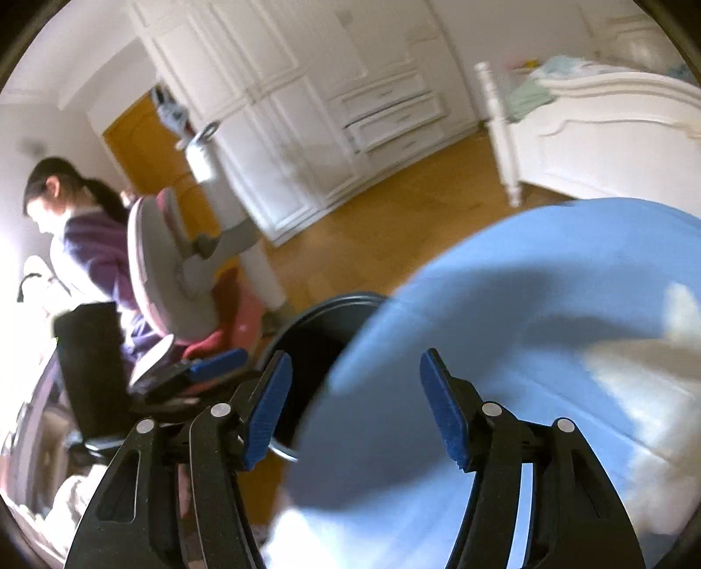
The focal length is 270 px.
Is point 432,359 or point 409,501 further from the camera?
point 409,501

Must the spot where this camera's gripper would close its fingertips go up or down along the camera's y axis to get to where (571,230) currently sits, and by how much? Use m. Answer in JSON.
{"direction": "up", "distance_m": 0.100}

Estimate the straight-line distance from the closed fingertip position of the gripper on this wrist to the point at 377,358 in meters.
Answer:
0.09

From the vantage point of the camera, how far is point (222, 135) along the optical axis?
4.563 ft

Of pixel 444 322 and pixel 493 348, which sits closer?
pixel 493 348

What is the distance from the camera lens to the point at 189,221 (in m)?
2.38

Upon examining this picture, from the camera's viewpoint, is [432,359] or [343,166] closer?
[432,359]

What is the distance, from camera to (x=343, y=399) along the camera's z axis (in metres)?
0.19

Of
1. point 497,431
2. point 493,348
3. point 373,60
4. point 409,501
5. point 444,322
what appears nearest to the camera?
point 497,431

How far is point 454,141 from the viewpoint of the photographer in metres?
2.01

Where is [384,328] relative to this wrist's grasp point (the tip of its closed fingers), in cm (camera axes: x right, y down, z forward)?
(2.8, -0.6, 9.9)

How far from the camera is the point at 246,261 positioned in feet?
2.30

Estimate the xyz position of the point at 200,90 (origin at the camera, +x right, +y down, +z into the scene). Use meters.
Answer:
(-0.961, -1.297, 1.174)

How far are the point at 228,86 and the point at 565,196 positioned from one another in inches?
80.45

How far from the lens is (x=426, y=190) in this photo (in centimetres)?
156.4

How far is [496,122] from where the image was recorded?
844mm

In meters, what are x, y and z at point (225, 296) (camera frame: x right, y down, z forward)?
(-0.366, 0.012, 0.737)

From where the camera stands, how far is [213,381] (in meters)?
0.20

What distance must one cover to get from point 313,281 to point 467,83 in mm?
2282

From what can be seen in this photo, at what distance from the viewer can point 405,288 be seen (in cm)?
25.0

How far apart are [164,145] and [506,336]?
304.9 centimetres

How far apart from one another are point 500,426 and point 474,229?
47.76 inches

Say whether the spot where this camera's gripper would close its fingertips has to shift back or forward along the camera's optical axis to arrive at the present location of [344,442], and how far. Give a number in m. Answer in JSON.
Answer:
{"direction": "forward", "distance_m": 0.039}

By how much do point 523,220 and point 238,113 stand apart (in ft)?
5.91

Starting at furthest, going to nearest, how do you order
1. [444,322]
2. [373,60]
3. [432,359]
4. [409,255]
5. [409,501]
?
1. [373,60]
2. [409,255]
3. [444,322]
4. [409,501]
5. [432,359]

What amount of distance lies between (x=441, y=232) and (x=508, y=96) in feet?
2.36

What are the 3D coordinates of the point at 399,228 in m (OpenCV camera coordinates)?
(0.253, -0.336, 1.381)
